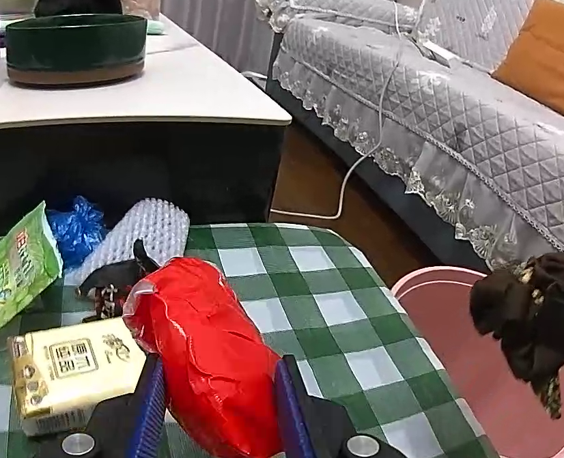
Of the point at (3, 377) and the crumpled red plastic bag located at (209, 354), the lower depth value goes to the crumpled red plastic bag located at (209, 354).
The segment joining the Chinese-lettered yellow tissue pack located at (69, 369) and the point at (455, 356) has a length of 45.5 cm.
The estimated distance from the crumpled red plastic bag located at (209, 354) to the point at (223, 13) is 223.5 cm.
